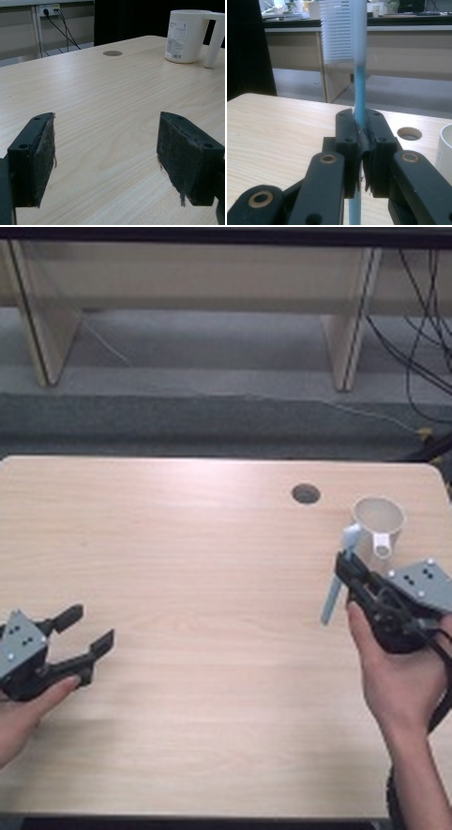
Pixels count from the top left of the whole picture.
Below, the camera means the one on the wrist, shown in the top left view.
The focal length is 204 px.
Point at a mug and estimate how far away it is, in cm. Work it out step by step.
Position in the image: (186, 36)
Endpoints: (168, 33), (222, 41)
Size in the image = sqrt((222 - 168)^2 + (41 - 33)^2) = 55 px
Actual size ≈ 9.9 cm
Depth = focal length * actual size / size in the image = 204 * 9.9 / 55 = 36.7 cm
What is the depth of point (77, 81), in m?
0.354
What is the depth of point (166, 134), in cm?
9.4
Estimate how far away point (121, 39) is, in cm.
139.9
